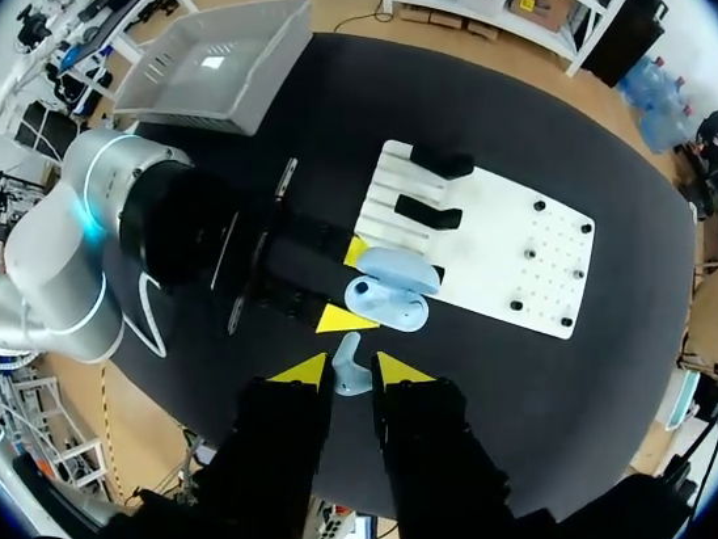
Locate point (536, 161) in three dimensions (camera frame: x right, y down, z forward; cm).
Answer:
(22.7, -13.5, 28.2)

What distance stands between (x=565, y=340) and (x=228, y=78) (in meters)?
0.64

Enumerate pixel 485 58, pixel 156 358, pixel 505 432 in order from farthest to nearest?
pixel 485 58 > pixel 156 358 > pixel 505 432

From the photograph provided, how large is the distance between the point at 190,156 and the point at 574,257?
0.55m

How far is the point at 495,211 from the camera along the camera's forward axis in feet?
0.92

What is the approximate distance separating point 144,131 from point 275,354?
1.571 ft

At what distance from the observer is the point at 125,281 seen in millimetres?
344

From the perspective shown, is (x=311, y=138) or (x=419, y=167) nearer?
(x=419, y=167)

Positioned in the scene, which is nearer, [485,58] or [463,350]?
[463,350]

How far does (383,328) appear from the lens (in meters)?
0.30

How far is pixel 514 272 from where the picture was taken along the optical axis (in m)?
0.28

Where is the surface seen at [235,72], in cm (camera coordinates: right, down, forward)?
(-21.1, -32.9, 34.6)

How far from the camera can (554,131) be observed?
27.8cm

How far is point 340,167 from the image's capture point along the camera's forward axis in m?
0.31

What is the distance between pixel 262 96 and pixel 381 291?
0.31 metres

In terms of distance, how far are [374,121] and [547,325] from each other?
327mm

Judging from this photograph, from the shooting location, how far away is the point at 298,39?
29.4 cm

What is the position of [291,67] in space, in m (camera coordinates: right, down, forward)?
(-0.103, -0.301, 0.326)

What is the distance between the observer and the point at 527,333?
277 millimetres

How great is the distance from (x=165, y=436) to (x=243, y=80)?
1844 millimetres

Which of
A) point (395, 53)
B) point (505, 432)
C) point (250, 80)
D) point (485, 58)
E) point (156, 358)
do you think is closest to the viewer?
point (250, 80)

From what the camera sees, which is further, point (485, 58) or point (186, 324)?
point (485, 58)

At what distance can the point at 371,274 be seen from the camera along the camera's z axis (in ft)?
0.51
